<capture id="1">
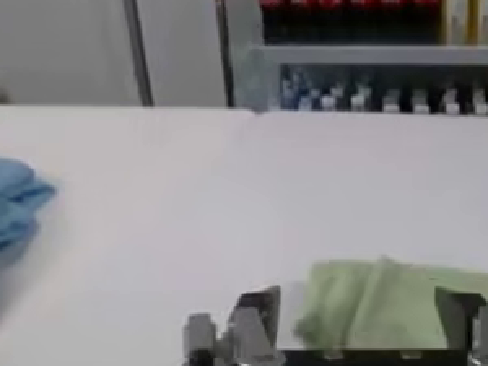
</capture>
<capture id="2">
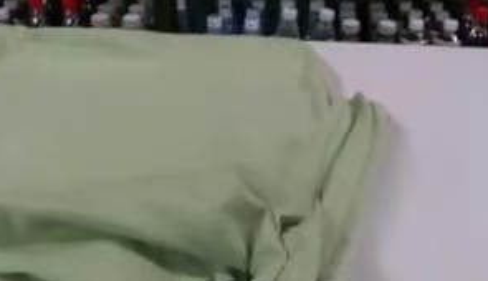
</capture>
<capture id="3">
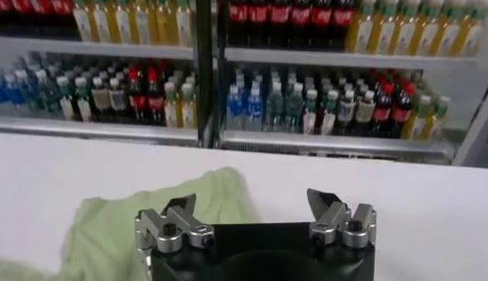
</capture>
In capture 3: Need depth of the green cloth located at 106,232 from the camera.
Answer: 0.26 m
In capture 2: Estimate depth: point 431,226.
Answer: 0.25 m
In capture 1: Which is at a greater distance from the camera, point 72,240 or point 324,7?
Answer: Point 324,7
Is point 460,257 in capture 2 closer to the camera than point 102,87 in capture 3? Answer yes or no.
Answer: Yes
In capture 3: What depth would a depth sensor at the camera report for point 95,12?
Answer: 0.97 m
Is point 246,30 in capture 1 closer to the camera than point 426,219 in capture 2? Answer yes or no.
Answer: No
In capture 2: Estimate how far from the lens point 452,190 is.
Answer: 0.28 m
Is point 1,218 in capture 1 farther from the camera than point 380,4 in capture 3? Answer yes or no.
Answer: No
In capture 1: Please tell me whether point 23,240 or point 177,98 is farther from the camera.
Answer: Point 177,98
